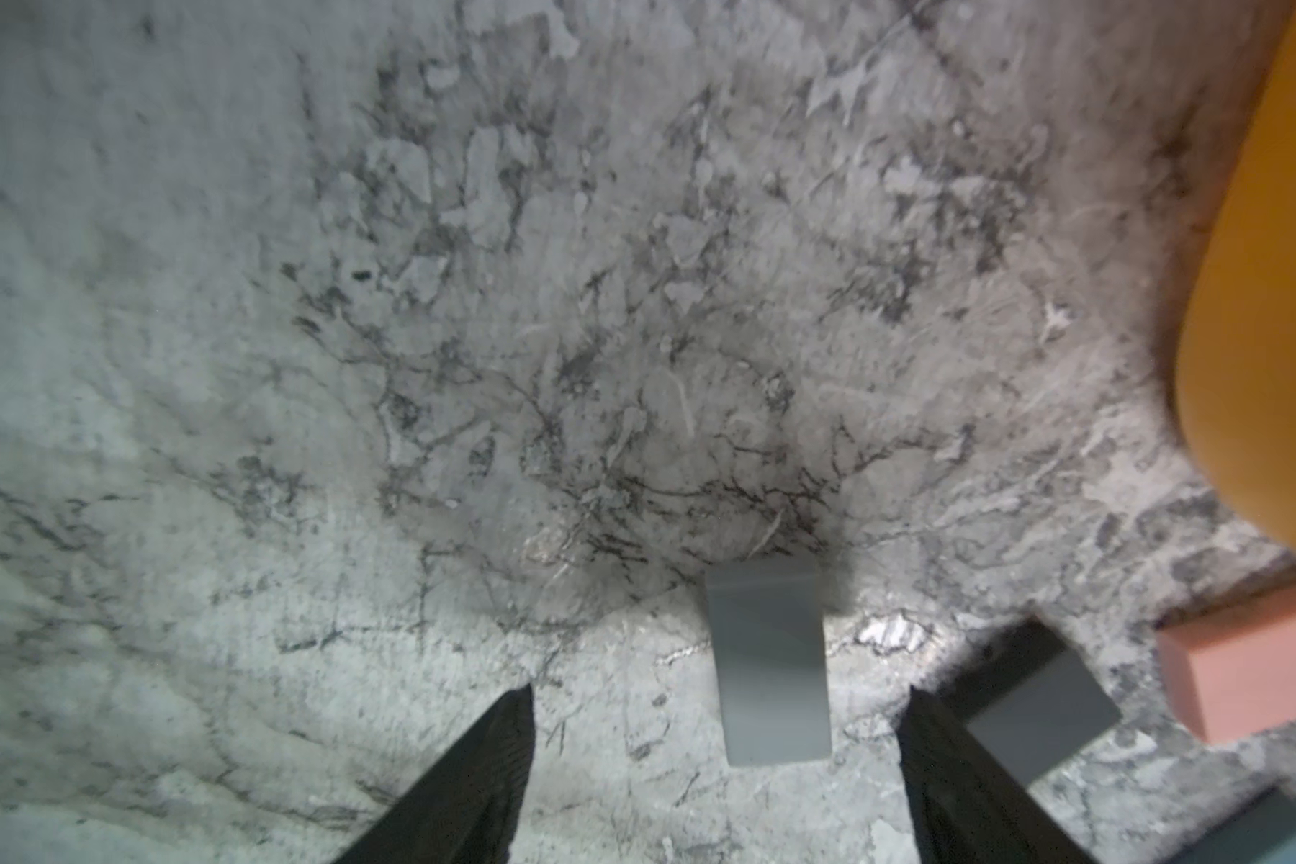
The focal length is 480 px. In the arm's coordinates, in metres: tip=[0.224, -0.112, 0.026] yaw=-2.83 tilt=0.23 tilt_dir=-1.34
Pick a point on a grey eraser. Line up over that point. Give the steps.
Grey eraser: at (768, 664)
Going straight down, the gripper lands at: (706, 683)
Gap right in the picture ≈ 0.013 m
Gap up in the picture ≈ 0.004 m
Picture right, in the arm's axes = (cos(yaw), sin(yaw)) = (cos(-2.83), sin(-2.83)) = (-0.952, -0.307)
Picture up, in the arm's axes = (-sin(yaw), cos(yaw)) = (0.307, -0.952)
Move = gap right · picture right + gap up · picture up = 0.013 · (-0.952, -0.307) + 0.004 · (0.307, -0.952) = (-0.011, -0.008) m
Target = tip + move = (0.224, -0.112) + (-0.011, -0.008) = (0.213, -0.120) m
Distance to move = √((-0.011)² + (-0.008)²) = 0.014 m
Lined up before the move (within 0.02 m)? 0.014 < 0.02, so yes
